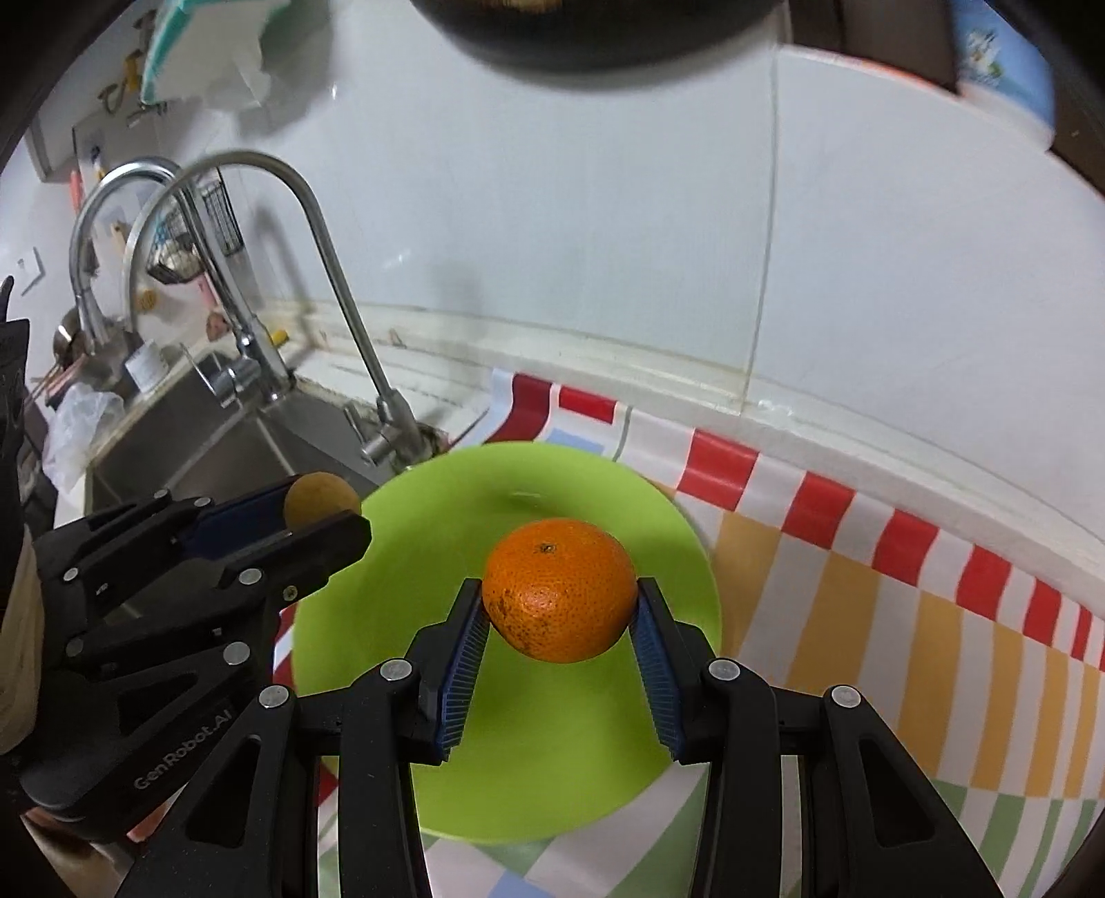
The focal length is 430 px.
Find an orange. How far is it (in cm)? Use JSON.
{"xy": [558, 578], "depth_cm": 9.8}
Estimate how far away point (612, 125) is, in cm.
15.8
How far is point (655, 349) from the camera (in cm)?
25.0
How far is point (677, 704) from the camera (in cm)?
6.8
